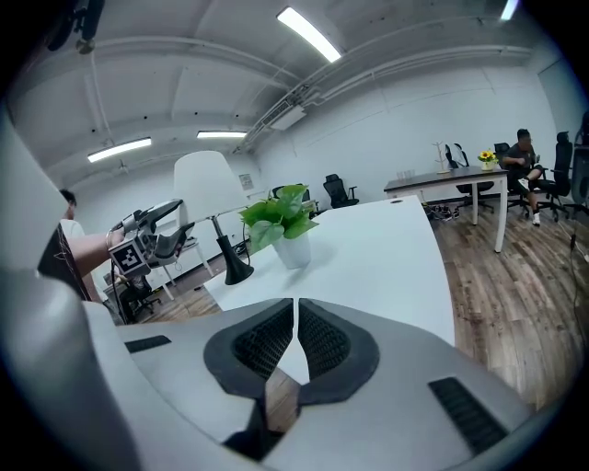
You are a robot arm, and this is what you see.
Please determine whether the surface at (316, 250) is closer to the camera than the lamp at (207, 184).
Answer: No.
Say whether the surface at (372, 245) is located less than 70 cm from the camera that shot this.
Answer: Yes.
How much distance separates the camera from the surface at (172, 297)? Reply in plain English.
Answer: The camera is 204 cm from the surface at (172, 297).
which is deeper the surface at (415, 235) or the surface at (402, 157)
Reply in plain English.
Answer: The surface at (402, 157) is farther.
Who is nearer to the camera, the surface at (319, 173) or the surface at (233, 152)? Reply in plain English.
Answer: The surface at (319, 173), by the look of it.
Measure the straight-line distance from the lamp at (207, 184) to the surface at (172, 297). Reply in plain English.
Answer: Straight line: 312 cm.
Please compute the straight-line distance between the surface at (316, 250) and the surface at (372, 245). Reply in plain English.
Answer: Close to 16 cm.
how far is it the surface at (415, 235) to the surface at (402, 157)
Reply in plain English.
Answer: It's about 308 cm.
